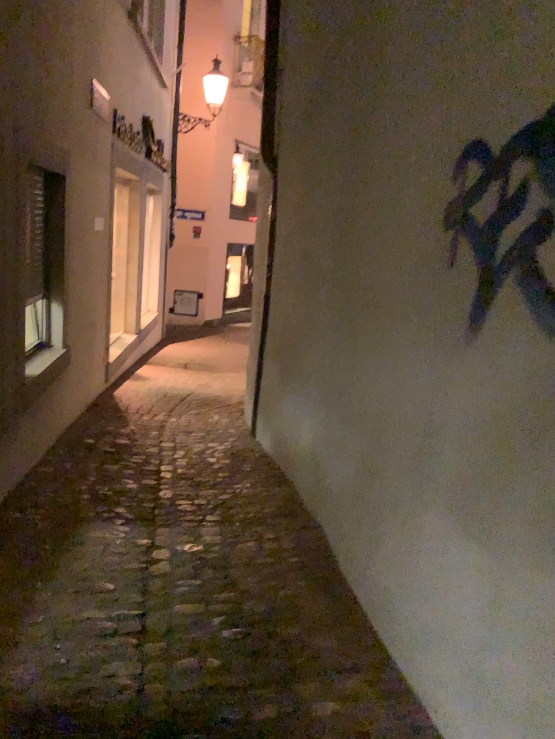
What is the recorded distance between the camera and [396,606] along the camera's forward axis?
2.16 m

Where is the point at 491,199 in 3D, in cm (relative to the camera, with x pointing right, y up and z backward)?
(60, 46, -172)

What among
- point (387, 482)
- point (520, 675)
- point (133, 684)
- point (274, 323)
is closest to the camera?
point (520, 675)

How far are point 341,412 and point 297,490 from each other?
2.82 feet

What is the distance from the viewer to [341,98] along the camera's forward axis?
3.03m

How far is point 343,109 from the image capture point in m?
2.99

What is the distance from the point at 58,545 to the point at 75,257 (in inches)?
87.5

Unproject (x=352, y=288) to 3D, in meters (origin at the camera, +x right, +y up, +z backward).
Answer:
(0.36, 0.34, -2.89)

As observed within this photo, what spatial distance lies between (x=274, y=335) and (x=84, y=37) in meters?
2.37

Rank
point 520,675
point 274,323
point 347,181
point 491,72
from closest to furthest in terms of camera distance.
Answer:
point 520,675, point 491,72, point 347,181, point 274,323

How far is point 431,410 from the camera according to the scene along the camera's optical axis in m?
2.05

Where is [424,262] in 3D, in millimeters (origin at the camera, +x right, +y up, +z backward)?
(520, 346, -2143)

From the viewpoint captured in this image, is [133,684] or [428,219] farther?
[428,219]

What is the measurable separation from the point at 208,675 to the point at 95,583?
0.70 m

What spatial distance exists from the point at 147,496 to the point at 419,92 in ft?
7.90

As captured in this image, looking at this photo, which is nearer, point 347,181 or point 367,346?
point 367,346

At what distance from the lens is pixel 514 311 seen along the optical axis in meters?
1.60

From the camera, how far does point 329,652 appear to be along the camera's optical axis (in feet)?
6.85

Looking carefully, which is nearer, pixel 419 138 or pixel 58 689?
pixel 58 689

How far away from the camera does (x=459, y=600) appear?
5.78 feet

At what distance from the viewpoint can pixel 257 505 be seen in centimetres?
339

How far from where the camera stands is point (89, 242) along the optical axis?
459 cm

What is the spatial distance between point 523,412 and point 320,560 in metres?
1.49
